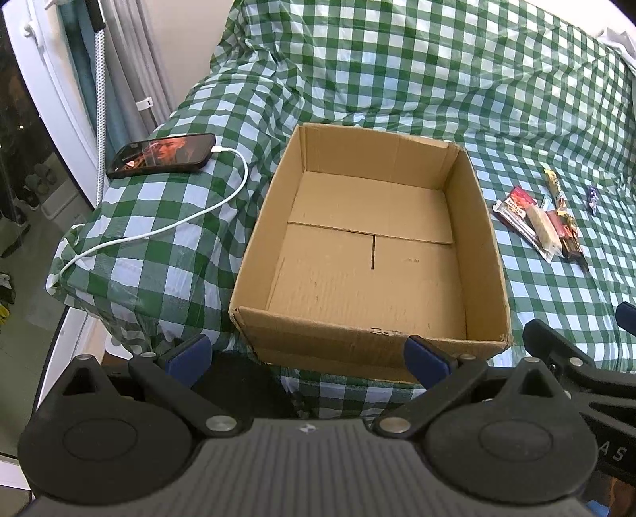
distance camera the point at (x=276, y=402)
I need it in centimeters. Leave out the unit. 34.3
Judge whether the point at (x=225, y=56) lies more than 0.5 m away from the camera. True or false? true
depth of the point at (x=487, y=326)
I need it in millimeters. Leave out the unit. 285
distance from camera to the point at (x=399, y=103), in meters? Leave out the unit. 0.635
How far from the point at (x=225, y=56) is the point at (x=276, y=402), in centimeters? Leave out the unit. 84.2
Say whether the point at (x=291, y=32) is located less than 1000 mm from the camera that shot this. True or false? true
